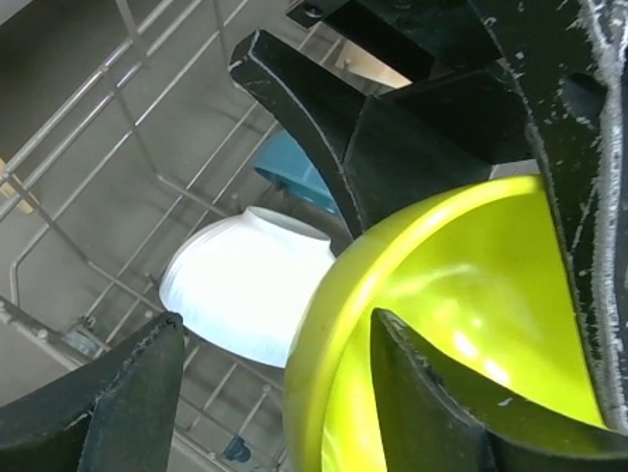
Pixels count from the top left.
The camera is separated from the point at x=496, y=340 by 0.179 meters.
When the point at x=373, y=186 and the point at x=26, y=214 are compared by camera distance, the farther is the point at x=26, y=214.
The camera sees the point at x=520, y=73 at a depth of 0.112 meters.
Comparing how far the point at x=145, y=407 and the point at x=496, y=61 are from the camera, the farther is the point at x=496, y=61.
